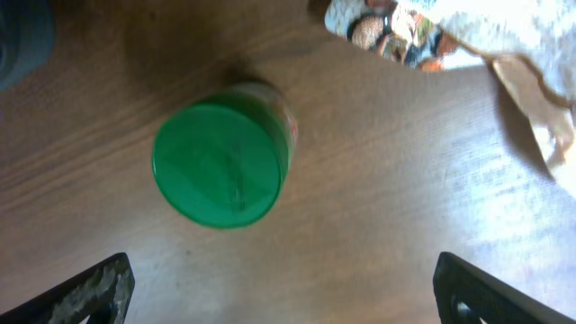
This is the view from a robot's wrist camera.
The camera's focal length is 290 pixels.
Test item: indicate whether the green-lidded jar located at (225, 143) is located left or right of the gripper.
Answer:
left
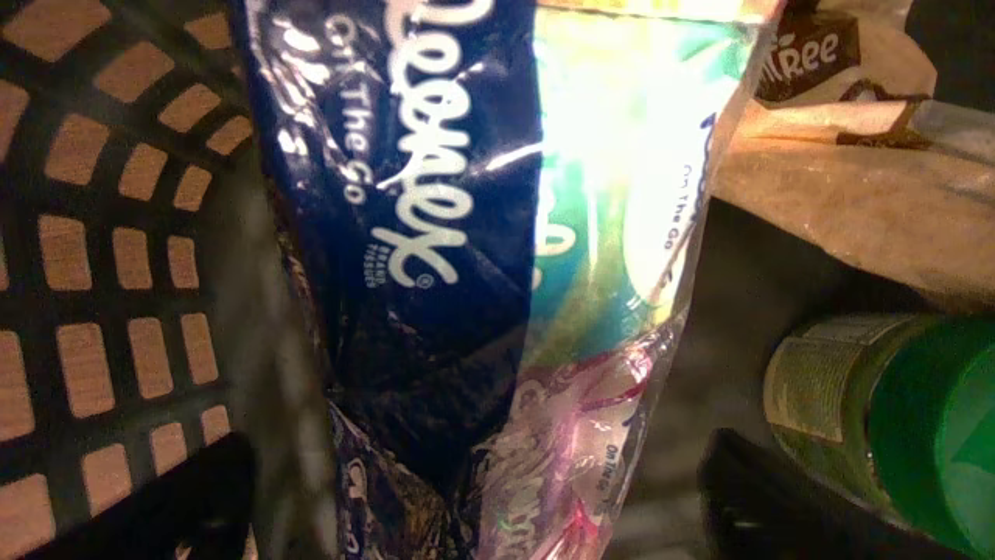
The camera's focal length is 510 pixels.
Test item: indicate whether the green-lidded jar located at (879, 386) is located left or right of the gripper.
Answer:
right
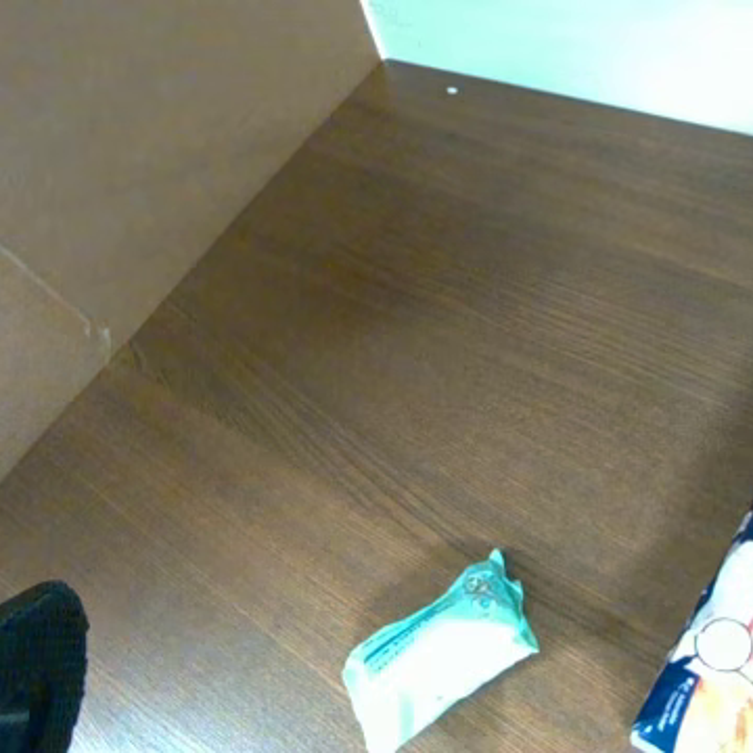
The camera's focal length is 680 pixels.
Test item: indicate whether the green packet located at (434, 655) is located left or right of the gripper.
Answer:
left
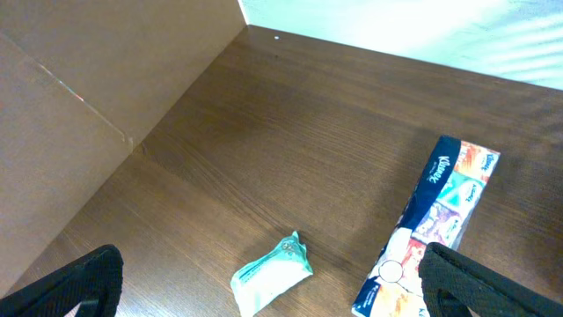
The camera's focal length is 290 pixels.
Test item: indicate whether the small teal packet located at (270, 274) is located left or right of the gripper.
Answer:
left
